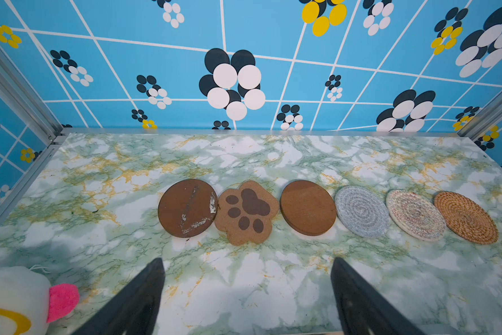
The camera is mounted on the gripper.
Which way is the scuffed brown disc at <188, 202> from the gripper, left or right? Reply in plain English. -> In this image, the scuffed brown disc at <188, 202> sits on the gripper's left.
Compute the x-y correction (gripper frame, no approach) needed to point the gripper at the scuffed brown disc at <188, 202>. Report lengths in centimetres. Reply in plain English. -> The in-plane displacement from the gripper axis to the scuffed brown disc at <188, 202> amounts to 10.8 centimetres left and 15.0 centimetres down.
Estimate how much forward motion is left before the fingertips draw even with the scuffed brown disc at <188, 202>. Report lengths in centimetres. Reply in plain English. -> Along the tool axis, the scuffed brown disc at <188, 202> sits beyond the tool tip by 23.5 centimetres.
